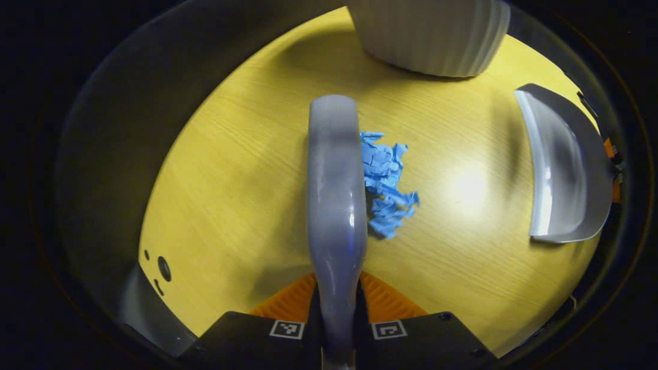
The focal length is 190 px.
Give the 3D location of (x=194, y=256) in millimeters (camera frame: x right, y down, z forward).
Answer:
(-181, 105, 190)

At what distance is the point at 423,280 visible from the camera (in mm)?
124

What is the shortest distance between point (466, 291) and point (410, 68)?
25.8 cm

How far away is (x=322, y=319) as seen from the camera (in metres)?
0.09

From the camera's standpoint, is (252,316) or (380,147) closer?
(252,316)

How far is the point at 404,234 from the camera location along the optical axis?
0.14 metres

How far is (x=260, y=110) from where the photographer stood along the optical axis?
206 mm

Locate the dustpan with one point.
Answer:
(561, 161)

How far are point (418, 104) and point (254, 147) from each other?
0.18 meters

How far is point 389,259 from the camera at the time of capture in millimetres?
136

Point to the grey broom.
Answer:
(335,197)

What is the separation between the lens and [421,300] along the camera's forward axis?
12.0 centimetres

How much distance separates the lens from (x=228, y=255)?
0.18 m

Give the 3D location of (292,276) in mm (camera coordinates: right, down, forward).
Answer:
(-34, 93, 153)

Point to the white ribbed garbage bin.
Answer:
(430, 24)

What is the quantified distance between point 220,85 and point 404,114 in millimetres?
303

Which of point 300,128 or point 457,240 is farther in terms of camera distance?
point 300,128

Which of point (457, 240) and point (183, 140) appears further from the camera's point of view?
point (183, 140)

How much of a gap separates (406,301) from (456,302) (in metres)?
0.08

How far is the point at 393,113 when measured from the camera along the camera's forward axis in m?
0.16

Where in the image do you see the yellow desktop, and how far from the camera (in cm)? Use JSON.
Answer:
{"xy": [245, 185], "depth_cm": 18.6}
